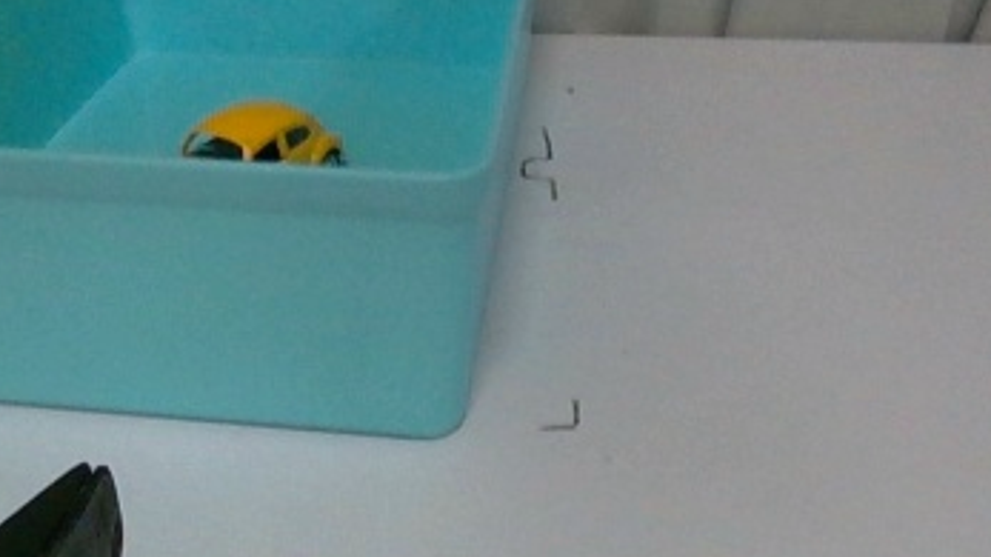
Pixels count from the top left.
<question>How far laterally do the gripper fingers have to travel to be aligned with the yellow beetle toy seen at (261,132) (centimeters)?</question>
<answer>left by 9.3</answer>
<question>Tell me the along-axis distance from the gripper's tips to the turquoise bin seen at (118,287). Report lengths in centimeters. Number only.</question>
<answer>22.2</answer>
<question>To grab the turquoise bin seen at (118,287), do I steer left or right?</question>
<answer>left</answer>
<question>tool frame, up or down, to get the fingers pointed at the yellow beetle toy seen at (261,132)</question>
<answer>down</answer>
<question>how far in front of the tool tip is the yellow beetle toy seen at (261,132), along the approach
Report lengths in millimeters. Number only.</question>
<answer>375</answer>
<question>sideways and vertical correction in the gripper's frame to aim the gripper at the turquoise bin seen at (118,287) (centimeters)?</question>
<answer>left by 11.3 / down by 12.2</answer>
